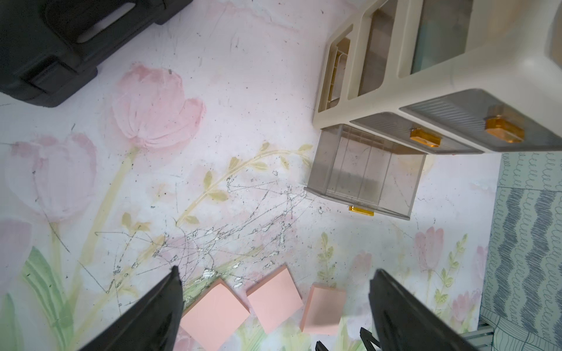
Compute the distance along the gripper's forward axis from the finger tips to the black case seen at <47, 65>. Answer in mm. Digits only.
Answer:
149
distance left right from fingers to the black case seen at <47, 65>, in mm? Digits only. Count left as positive.
Answer:
219
From the wrist camera's point of view, how high or low is the black case seen at <47, 65> relative to the gripper's aim, in mm? Digits only. Count down as positive.
Answer:
-88
